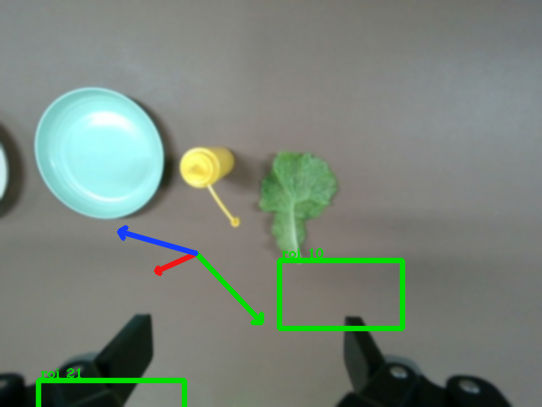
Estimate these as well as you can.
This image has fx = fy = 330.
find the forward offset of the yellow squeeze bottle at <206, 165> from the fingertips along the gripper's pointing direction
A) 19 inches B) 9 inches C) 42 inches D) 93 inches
B
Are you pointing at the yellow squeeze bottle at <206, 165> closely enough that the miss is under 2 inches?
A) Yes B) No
B
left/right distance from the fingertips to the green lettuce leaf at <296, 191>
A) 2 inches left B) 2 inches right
B
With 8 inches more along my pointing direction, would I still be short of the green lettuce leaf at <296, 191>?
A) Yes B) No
A
